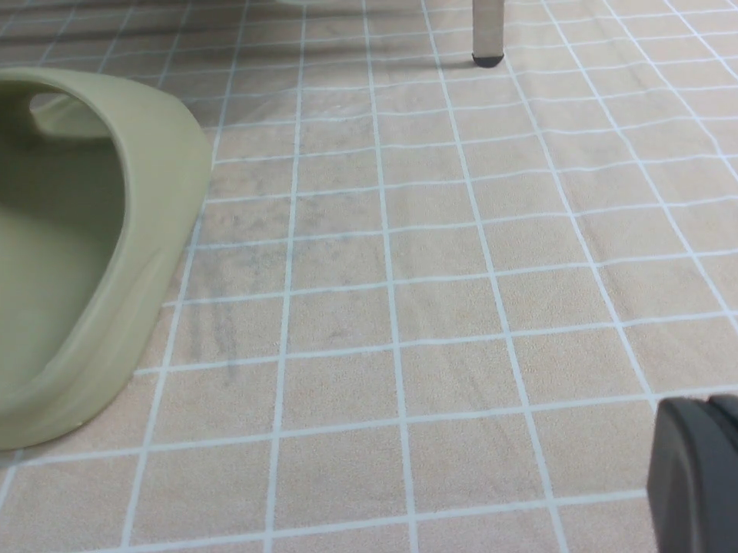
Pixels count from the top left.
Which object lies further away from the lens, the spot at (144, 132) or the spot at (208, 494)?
the spot at (144, 132)

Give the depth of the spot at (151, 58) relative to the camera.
0.523 m

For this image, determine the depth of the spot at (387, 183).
0.383 m

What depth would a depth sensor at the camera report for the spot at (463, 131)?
0.418 m

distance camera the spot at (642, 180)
0.365 m

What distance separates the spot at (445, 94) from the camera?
0.454 m

